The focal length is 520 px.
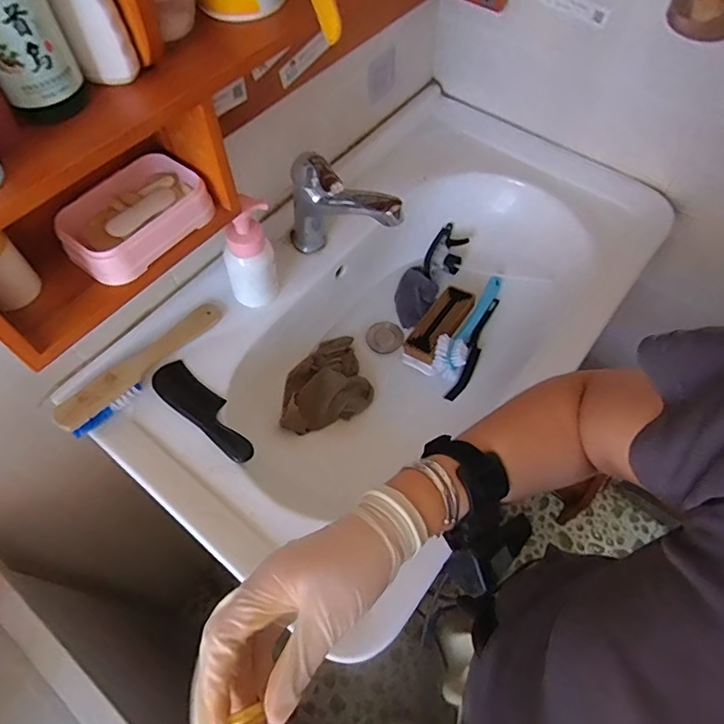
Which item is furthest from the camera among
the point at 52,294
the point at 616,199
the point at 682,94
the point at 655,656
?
the point at 616,199

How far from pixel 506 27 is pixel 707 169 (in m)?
0.370

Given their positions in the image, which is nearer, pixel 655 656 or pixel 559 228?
pixel 655 656

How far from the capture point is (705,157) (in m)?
0.757

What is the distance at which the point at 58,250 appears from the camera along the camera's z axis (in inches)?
19.45

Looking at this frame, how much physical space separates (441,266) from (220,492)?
1.686 feet

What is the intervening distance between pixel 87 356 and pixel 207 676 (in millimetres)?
486

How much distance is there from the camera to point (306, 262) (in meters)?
0.768

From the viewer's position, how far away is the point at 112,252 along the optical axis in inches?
18.12

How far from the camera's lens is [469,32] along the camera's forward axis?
0.831 m

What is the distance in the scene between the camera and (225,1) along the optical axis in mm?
457

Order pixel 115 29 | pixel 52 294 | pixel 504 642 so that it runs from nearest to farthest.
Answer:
1. pixel 115 29
2. pixel 504 642
3. pixel 52 294

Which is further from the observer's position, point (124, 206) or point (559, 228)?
point (559, 228)

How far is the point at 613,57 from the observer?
2.376 feet

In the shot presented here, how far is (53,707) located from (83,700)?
31 millimetres

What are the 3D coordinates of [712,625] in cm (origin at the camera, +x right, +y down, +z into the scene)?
(14.1, 10.6, 20.9)

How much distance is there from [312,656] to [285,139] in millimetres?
641

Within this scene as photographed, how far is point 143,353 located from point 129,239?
22.3cm

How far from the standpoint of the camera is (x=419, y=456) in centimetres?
38.1

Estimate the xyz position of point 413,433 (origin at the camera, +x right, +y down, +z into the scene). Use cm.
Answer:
(7.2, 9.9, 72.2)

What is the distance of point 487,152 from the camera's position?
91.4 centimetres

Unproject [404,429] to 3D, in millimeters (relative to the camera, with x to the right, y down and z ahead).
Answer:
(60, 95, 730)

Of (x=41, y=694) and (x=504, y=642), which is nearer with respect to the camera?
(x=504, y=642)
